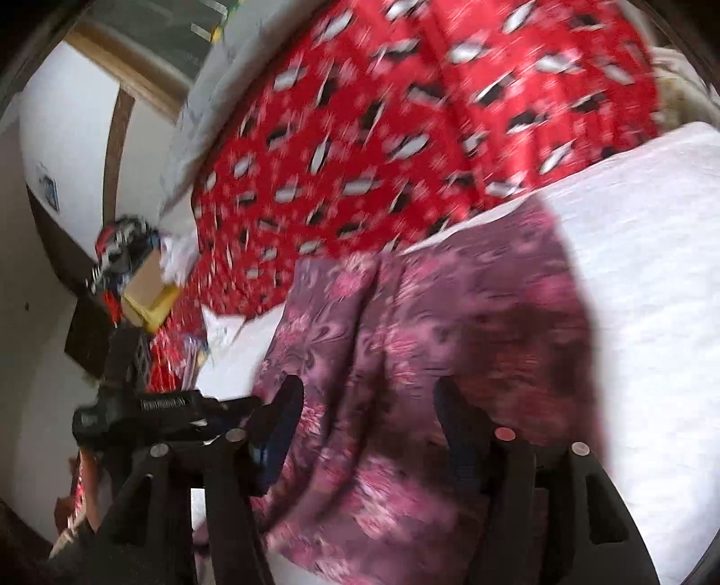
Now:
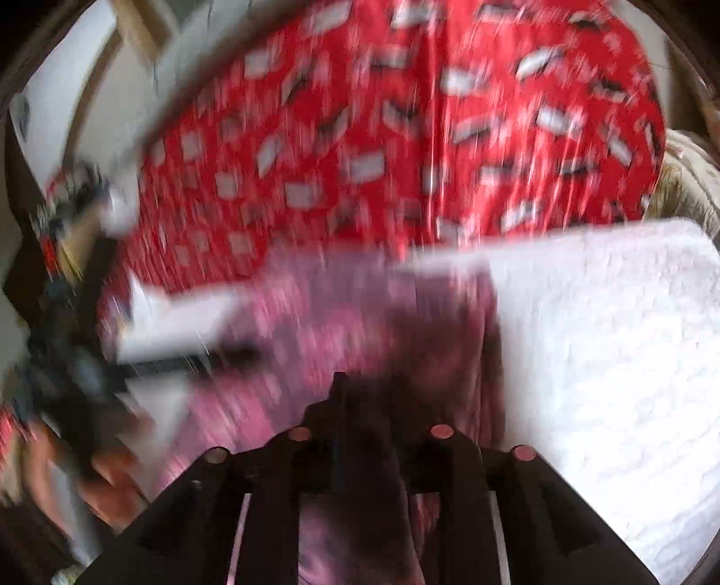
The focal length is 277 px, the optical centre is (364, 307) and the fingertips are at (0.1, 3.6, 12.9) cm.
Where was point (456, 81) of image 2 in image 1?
[459, 50]
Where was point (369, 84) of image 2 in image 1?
[389, 72]
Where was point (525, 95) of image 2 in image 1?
[521, 47]
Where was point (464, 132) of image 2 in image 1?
[482, 93]
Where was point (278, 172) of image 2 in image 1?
[331, 167]
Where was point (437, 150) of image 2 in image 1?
[466, 115]
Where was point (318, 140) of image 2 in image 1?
[361, 131]
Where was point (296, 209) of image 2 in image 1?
[355, 197]
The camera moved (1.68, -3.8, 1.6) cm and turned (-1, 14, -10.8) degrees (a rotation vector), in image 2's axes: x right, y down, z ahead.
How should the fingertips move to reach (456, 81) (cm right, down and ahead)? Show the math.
Same point in image 1: (459, 50)
Lens distortion: too large to triangulate
Depth by eye ≈ 17.2 cm
Right of the camera ≈ 8.0 cm
Down from the camera ≈ -19.9 cm
From the fingertips = (right, down, depth) - fingertips = (8.0, -19.9, 17.2) - (0.1, 3.6, 12.9) = (7.9, -23.5, 4.3) cm
Would the fingertips close on that exact spot? no
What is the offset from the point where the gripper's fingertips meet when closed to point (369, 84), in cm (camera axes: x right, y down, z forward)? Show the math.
Same point in image 1: (389, 72)
Lens distortion: too large to triangulate
Depth by eye ≈ 19.2 cm
Right of the camera ≈ 0.4 cm
Down from the camera ≈ -20.4 cm
From the fingertips = (right, down, depth) - fingertips = (0.4, -20.4, 19.2) - (0.1, 3.6, 12.9) = (0.3, -24.0, 6.3) cm
Would the fingertips close on that exact spot? no
